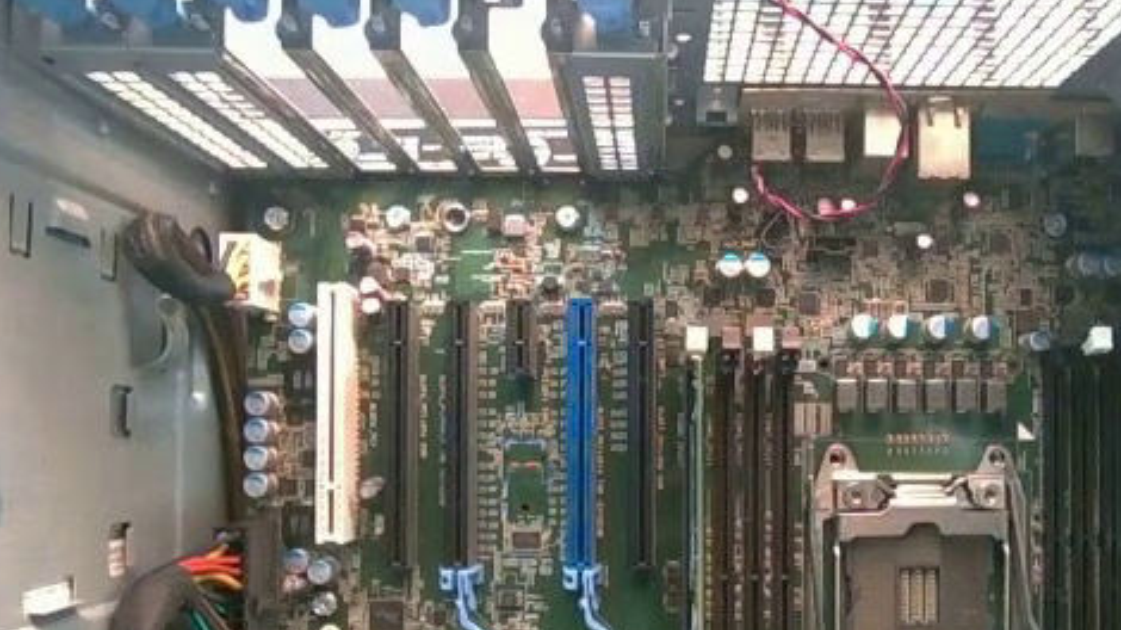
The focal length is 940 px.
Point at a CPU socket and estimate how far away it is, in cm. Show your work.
Location: (917, 628)
Edges: (809, 594), (1028, 591)
Apparent size = sqrt((1028 - 809)**2 + (594 - 591)**2) = 219 px
True size ~ 7.7 cm
Distance = focal length * true size / apparent size = 940 * 7.7 / 219 = 33.1 cm
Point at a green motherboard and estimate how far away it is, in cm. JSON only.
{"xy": [473, 270], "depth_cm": 32.5}
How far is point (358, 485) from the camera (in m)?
0.322
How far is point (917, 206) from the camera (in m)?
0.329
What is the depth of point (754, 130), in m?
0.312
